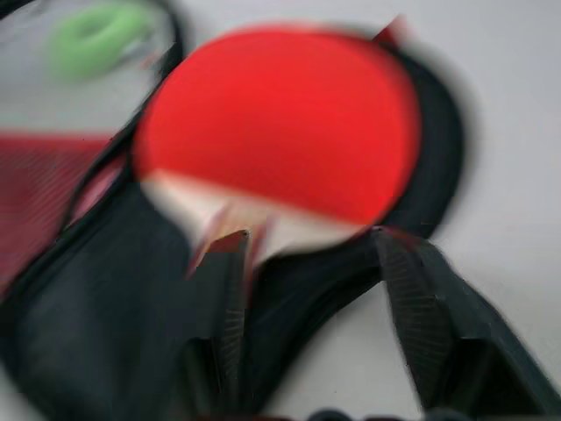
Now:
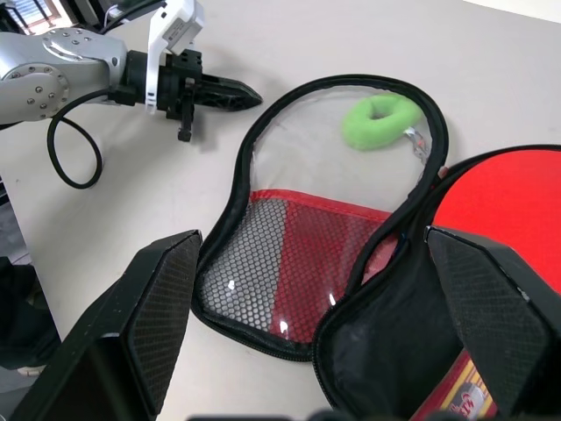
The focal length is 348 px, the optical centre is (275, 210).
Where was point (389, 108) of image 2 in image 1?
[104, 21]
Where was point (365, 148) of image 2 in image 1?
[81, 76]
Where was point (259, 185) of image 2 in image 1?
out of view
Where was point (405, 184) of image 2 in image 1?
[130, 110]
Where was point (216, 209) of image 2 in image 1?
out of view
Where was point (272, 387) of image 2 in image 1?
out of view
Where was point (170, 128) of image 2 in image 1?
out of view
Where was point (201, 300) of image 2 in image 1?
out of view
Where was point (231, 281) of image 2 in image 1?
out of view
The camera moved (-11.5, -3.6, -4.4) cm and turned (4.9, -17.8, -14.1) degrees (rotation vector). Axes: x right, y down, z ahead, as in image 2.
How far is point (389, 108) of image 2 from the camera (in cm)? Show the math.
Match in image 1: (104, 21)
Lens distortion: small
Without the rotation = (104, 21) rotated by (-4.9, 17.8, 14.1) degrees = (267, 51)
Shift in x = 267 - 389 = -122 px
Pixels from centre = 267 - 275 = -8 px
Depth = (focal length * move right - pixels from centre * move ahead) / shift = (348 * (-11.5) - (-8) * (-4.4)) / (-122) = (-4002 - 35.2) / (-122) = -4037.2 / (-122) = 33.1 cm
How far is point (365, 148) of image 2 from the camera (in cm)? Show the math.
Match in image 1: (81, 76)
Lens distortion: small
Without the rotation = (81, 76) rotated by (-4.9, 17.8, 14.1) degrees = (237, 95)
Shift in x = 237 - 365 = -128 px
Pixels from centre = 237 - 275 = -38 px
Depth = (focal length * move right - pixels from centre * move ahead) / shift = (348 * (-11.5) - (-38) * (-4.4)) / (-128) = (-4002 - 167.2) / (-128) = -4169.2 / (-128) = 32.6 cm
